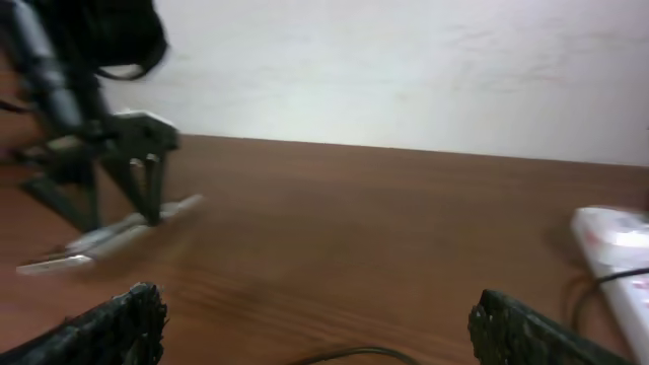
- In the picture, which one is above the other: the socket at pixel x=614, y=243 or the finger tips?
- the socket at pixel x=614, y=243
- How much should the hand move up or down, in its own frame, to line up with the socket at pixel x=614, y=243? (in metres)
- 0.098 m down
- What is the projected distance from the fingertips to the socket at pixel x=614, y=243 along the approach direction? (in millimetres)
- 169 mm
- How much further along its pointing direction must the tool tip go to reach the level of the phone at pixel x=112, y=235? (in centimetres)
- 16.2 cm
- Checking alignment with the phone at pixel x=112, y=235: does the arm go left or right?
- left
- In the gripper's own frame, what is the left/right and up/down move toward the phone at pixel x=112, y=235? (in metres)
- 0.181 m to the left, then 0.087 m down
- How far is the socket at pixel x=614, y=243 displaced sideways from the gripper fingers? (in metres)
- 0.257 m to the right
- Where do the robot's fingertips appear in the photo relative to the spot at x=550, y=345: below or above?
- above
